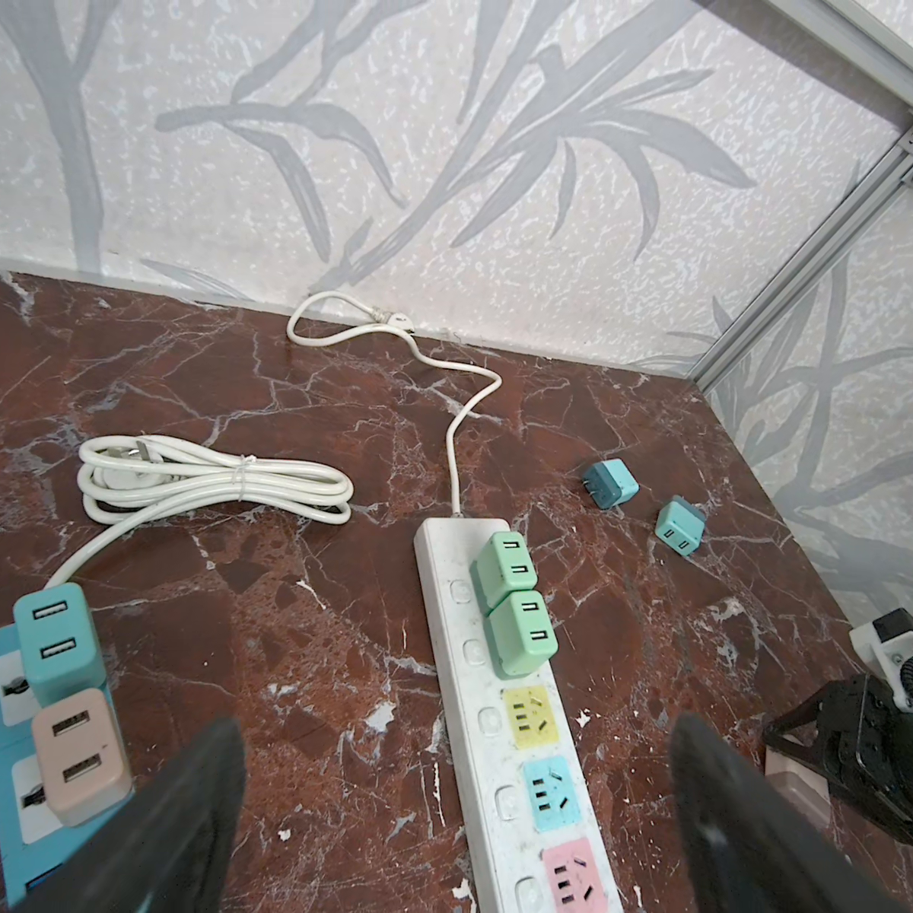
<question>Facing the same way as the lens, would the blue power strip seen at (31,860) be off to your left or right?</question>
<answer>left</answer>
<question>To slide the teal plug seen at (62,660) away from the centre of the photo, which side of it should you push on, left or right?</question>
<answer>right</answer>
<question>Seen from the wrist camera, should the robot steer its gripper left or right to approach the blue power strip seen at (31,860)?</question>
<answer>left</answer>
